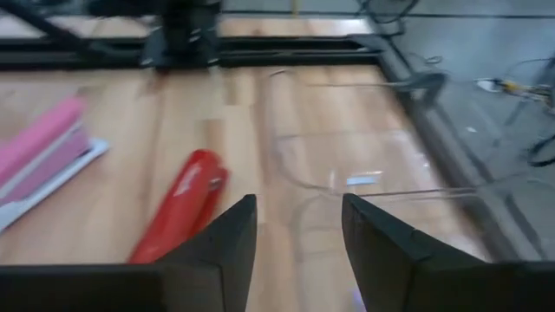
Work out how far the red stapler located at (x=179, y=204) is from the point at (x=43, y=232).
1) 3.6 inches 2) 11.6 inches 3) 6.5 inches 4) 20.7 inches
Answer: 3) 6.5 inches
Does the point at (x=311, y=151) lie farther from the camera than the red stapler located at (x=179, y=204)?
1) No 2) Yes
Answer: 2) Yes
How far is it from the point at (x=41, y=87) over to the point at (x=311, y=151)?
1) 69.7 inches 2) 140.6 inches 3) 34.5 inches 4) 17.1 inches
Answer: 4) 17.1 inches
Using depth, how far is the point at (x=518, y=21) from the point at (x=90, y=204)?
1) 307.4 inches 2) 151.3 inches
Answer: 2) 151.3 inches
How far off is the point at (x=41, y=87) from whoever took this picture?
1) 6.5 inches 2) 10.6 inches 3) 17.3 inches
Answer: 3) 17.3 inches
